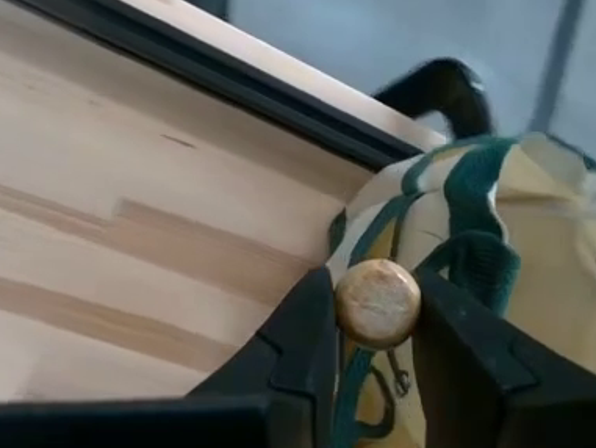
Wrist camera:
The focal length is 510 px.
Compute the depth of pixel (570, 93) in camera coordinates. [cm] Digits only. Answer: 147.1
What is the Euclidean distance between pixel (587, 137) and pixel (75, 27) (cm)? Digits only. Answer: 158.3
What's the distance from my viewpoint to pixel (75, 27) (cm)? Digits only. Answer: 26.2
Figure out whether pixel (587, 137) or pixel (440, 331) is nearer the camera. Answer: pixel (440, 331)
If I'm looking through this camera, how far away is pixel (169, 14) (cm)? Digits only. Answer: 26.8
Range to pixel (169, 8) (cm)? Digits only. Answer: 27.1
